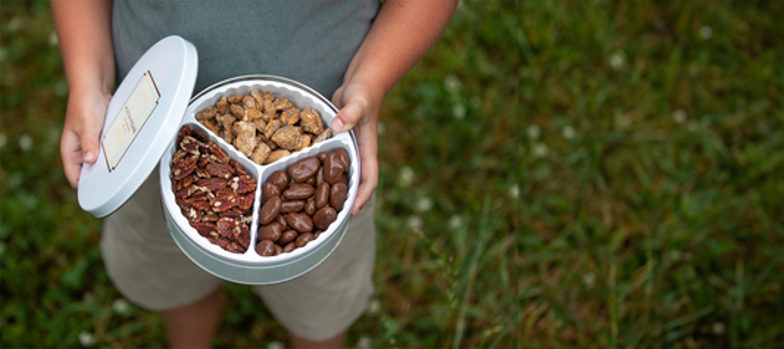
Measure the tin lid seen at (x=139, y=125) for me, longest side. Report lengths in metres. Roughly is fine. About 0.18 m
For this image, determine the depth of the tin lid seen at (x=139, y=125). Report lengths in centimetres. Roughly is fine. About 66 cm
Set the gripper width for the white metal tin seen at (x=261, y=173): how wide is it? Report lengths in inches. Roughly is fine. About 8 in
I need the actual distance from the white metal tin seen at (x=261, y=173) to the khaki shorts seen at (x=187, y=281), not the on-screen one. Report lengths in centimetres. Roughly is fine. About 28 cm
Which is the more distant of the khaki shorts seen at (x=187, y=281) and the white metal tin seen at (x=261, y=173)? The khaki shorts
